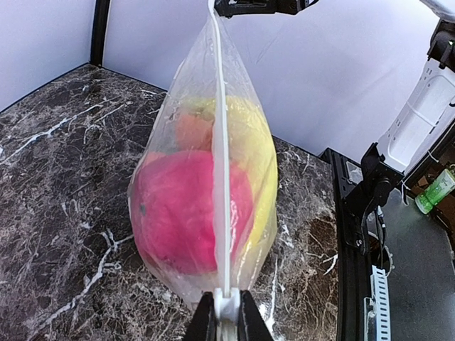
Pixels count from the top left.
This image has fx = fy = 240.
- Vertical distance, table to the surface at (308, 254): 0 millimeters.
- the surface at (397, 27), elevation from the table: 371 millimeters.
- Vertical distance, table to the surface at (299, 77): 136 millimeters.
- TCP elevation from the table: 190 millimeters.
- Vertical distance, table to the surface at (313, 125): 37 millimeters.
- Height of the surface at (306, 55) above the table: 192 millimeters.
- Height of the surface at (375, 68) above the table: 252 millimeters.
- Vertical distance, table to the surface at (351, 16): 329 millimeters.
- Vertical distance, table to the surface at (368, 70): 238 millimeters.
